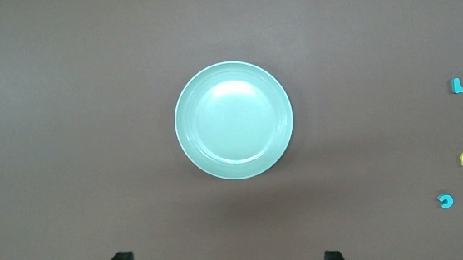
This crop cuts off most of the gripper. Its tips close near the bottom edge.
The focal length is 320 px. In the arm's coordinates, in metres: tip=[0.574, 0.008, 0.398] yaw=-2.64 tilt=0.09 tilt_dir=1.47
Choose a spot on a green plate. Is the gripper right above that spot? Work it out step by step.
Green plate: at (233, 108)
Going straight down, the gripper lands at: (256, 134)
Gap right in the picture ≈ -0.038 m
Gap up in the picture ≈ 0.046 m
Picture right, in the arm's axes = (cos(yaw), sin(yaw)) = (cos(-2.64), sin(-2.64)) = (-0.877, -0.481)
Picture up, in the arm's axes = (-sin(yaw), cos(yaw)) = (0.481, -0.877)
Move = gap right · picture right + gap up · picture up = -0.038 · (-0.877, -0.481) + 0.046 · (0.481, -0.877) = (0.055, -0.022) m
Goal = tip + move = (0.574, 0.008) + (0.055, -0.022) = (0.629, -0.014) m
Length of the move = √(0.055² + (-0.022)²) = 0.059 m
Lined up (within 0.02 m)? 0.059 ≥ 0.02, so no
